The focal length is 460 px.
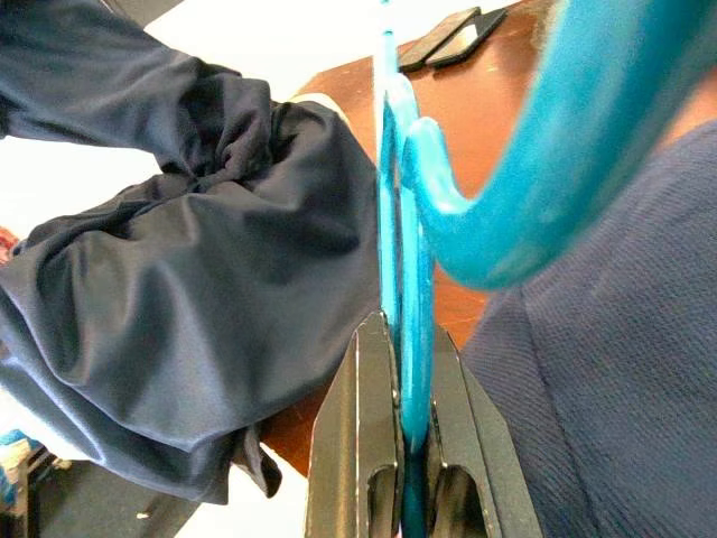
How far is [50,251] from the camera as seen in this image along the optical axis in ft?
0.842

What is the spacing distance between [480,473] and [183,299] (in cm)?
21.3

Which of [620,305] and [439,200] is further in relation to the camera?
[620,305]

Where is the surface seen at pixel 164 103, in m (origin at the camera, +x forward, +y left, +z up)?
(0.285, 0.121, 0.099)

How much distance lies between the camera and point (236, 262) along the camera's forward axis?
269mm

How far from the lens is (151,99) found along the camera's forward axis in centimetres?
28.4

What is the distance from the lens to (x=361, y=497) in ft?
0.204

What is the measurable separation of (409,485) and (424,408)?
0.044 feet

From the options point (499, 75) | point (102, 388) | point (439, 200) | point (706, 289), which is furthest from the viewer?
point (499, 75)

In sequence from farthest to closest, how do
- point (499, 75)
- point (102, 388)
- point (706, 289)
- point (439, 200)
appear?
point (499, 75) → point (102, 388) → point (706, 289) → point (439, 200)

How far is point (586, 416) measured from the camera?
104mm

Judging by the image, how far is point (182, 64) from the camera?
29.5 centimetres

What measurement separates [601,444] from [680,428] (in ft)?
0.052

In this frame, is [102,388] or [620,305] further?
[102,388]

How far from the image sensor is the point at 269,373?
24.9 centimetres

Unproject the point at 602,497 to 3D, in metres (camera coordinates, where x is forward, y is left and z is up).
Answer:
(0.094, -0.051, -0.049)

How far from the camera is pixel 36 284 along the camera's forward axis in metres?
0.241

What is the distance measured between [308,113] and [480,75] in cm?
29.6

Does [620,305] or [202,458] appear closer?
[620,305]

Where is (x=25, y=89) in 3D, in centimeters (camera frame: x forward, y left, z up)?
(27.3, 19.8, 10.2)

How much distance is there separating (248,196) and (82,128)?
0.109 meters

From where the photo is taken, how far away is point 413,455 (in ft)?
0.234
